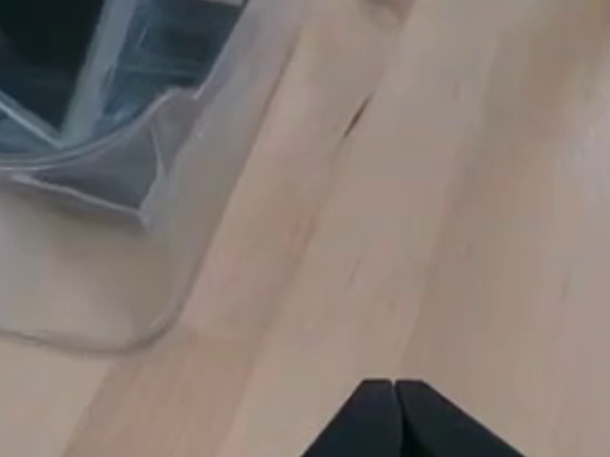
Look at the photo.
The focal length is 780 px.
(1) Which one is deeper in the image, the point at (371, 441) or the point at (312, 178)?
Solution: I think the point at (312, 178).
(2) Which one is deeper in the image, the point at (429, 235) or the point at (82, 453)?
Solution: I think the point at (429, 235).
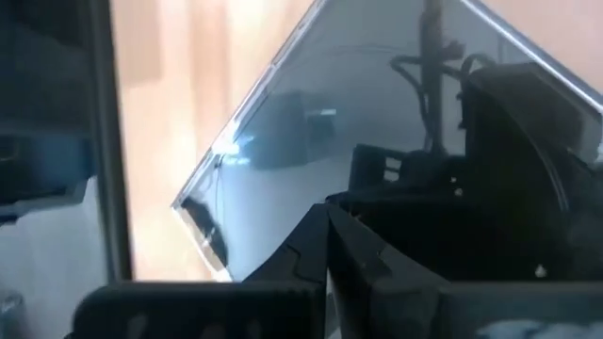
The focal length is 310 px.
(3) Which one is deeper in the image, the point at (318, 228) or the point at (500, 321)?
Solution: I think the point at (318, 228).
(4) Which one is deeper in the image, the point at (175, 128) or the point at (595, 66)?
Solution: I think the point at (175, 128).
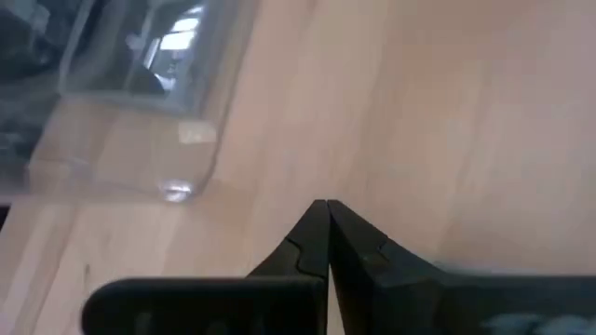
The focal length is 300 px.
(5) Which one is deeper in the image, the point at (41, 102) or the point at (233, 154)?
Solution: I think the point at (41, 102).
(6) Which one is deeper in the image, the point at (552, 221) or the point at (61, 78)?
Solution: I think the point at (61, 78).
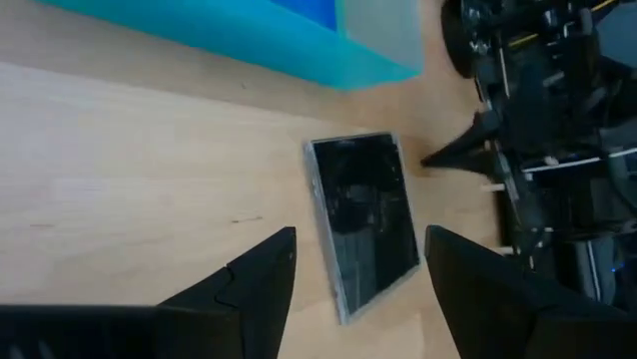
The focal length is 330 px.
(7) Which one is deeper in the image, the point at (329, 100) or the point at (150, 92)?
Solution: I think the point at (329, 100).
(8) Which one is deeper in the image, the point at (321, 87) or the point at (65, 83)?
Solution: I think the point at (321, 87).
